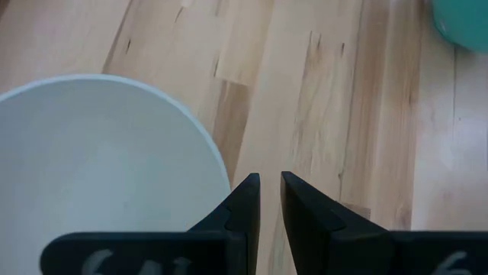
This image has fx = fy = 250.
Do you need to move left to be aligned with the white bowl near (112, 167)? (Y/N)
Y.

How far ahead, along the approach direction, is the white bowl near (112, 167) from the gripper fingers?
2.6 in.

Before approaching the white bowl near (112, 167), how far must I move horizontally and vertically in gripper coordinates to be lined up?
Left 4.3 in, then down 1.0 in.

